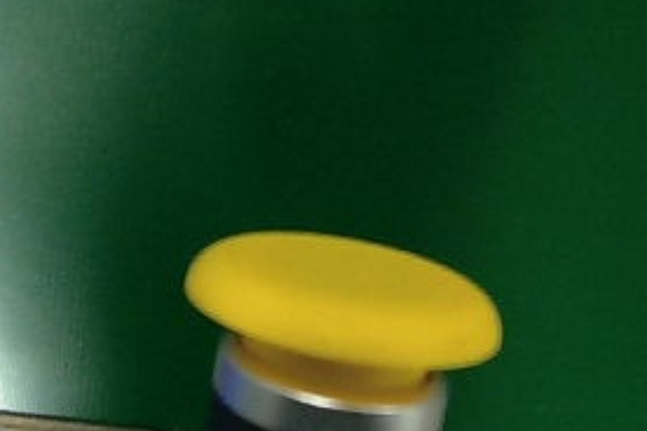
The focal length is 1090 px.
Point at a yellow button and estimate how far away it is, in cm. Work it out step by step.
Position in the image: (336, 300)
Edge pixels: (189, 274), (498, 344)
Apparent size = sqrt((498 - 189)^2 + (344 - 274)^2) = 317 px
Physical size ≈ 4.5 cm
Distance from the camera = focal length * physical size / apparent size = 1090 * 4.5 / 317 = 15.5 cm
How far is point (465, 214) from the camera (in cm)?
28.8
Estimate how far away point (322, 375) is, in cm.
14.7
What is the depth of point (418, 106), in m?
0.28
